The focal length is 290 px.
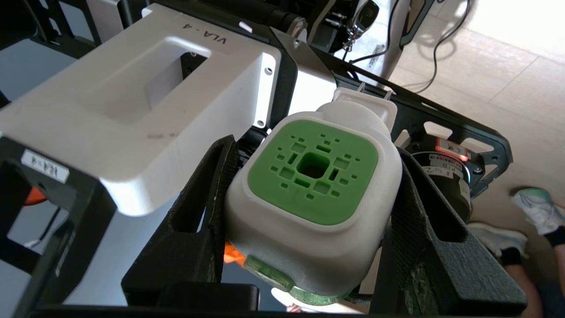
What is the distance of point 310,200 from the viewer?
0.284 feet

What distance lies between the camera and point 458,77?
1.018 meters

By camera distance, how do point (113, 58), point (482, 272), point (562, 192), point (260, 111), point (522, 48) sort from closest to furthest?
point (482, 272) < point (113, 58) < point (260, 111) < point (522, 48) < point (562, 192)

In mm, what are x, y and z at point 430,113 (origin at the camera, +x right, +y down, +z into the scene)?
(175, -55, 333)

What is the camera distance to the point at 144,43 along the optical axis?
33.8 centimetres

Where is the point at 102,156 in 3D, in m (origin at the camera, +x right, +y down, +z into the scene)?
(-0.152, -0.003, 0.238)

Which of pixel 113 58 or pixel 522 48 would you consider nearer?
pixel 113 58

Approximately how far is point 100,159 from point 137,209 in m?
0.053

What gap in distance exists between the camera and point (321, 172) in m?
0.099

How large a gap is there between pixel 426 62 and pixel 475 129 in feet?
2.717

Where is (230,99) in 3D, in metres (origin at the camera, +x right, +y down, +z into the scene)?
(-0.060, -0.070, 0.330)

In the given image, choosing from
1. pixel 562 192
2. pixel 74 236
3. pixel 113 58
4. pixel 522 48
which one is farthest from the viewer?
pixel 562 192

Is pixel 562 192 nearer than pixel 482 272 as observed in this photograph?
No

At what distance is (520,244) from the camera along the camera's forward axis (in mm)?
1370

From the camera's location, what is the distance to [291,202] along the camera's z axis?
87mm

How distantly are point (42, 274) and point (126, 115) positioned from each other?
15.9 cm

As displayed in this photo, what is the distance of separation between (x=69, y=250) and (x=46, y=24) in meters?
0.469

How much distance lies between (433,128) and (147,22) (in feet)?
1.266

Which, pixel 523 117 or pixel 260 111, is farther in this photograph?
pixel 523 117

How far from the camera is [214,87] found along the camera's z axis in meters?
0.311

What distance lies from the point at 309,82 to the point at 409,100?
123mm

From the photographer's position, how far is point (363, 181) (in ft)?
0.292

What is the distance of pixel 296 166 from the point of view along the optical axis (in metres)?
0.093
